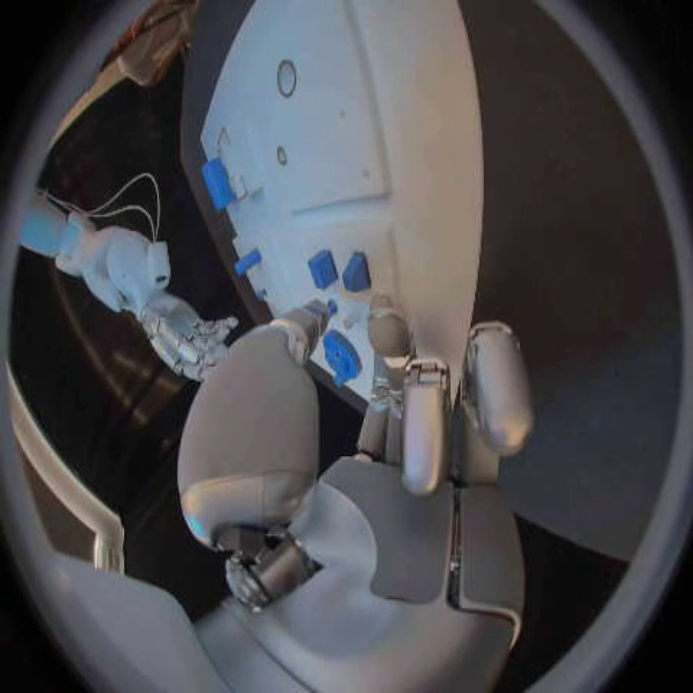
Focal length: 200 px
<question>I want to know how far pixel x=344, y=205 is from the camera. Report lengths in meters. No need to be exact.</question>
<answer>Its depth is about 0.13 meters.</answer>
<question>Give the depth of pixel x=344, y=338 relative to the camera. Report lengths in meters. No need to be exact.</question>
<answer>That's 0.23 meters.</answer>
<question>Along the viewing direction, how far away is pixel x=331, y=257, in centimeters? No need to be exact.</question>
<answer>It's roughly 15 centimeters from the lens.</answer>
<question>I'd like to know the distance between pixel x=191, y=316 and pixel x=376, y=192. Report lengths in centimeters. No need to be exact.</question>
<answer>34 centimeters or so.</answer>
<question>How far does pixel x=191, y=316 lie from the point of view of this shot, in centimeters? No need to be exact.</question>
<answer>Roughly 27 centimeters.</answer>
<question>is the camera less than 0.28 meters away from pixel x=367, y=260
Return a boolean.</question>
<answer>true</answer>
